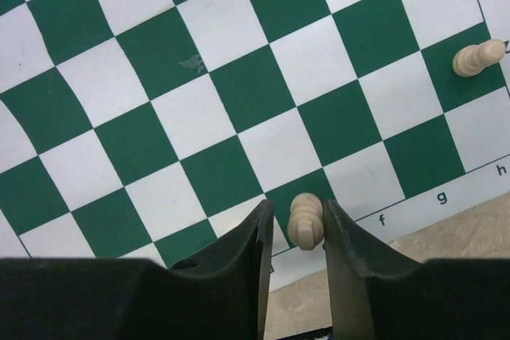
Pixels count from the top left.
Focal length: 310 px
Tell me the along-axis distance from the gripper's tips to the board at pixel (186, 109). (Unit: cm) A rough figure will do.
about 5 cm

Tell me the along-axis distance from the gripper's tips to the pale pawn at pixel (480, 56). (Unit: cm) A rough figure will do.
about 5 cm

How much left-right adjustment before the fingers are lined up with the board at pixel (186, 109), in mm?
63 mm left

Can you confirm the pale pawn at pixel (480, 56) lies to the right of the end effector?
yes

